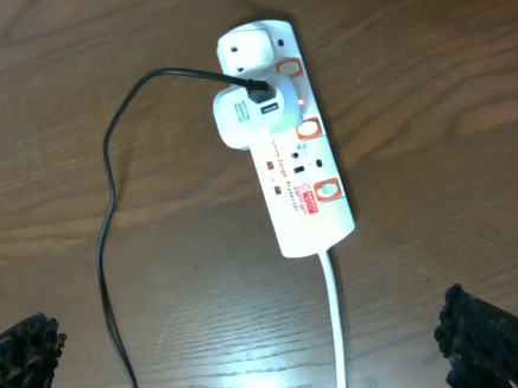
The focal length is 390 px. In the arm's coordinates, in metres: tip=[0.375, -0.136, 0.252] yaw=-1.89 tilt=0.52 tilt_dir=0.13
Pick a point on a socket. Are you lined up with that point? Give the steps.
Socket: at (298, 172)
Going straight down, the gripper lands at: (302, 245)
Error right in the image ≈ -0.004 m
Error up in the image ≈ 0.062 m
Image right, in the arm's axes = (cos(yaw), sin(yaw)) = (cos(-1.89), sin(-1.89)) = (-0.314, -0.949)
Image up, in the arm's axes = (-sin(yaw), cos(yaw)) = (0.949, -0.314)
Move = error right × image right + error up × image up = -0.004 × (-0.314, -0.949) + 0.062 × (0.949, -0.314) = (0.060, -0.016) m
Goal = tip + move = (0.375, -0.136) + (0.060, -0.016) = (0.435, -0.152) m
Length of the move = √(0.060² + (-0.016)²) = 0.062 m
Lined up (within 0.02 m)? 0.062 ≥ 0.02, so no
